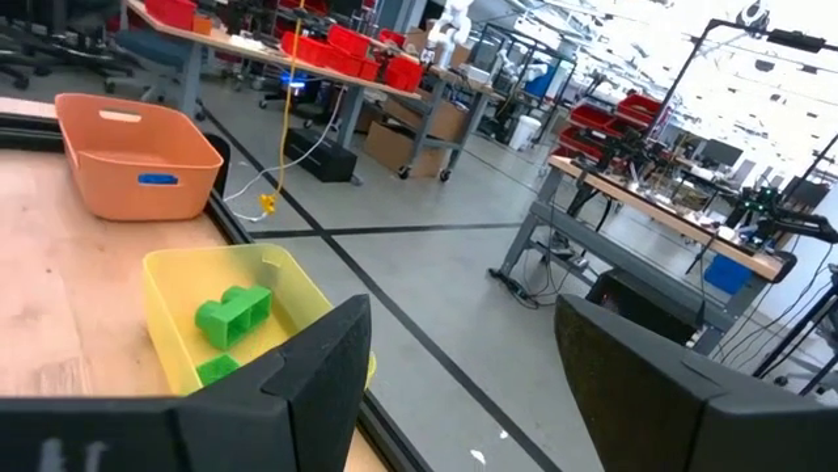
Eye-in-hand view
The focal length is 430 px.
Before grasping the yellow bin near 187,274, does the gripper need to go left?
yes
Please say distance from gripper finger tip until the green block near 228,319. Use mm.
304mm
How far does the hand have to reach forward to get level with the yellow bin near 187,274 in mm?
239mm
